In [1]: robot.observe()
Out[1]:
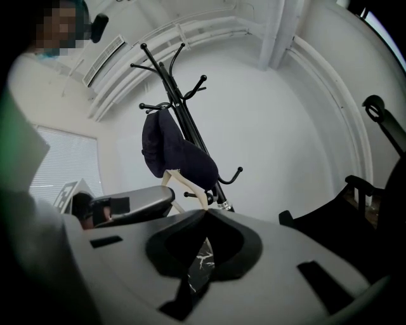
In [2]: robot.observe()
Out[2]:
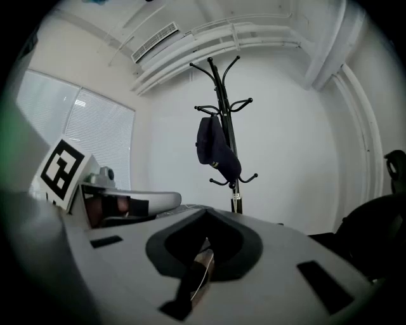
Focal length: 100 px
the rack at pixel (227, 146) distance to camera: 33.0cm
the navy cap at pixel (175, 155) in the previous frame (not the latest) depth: 20.5cm
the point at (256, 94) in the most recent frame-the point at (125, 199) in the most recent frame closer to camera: the point at (125, 199) in the most recent frame
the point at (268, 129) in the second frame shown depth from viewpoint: 85.8cm
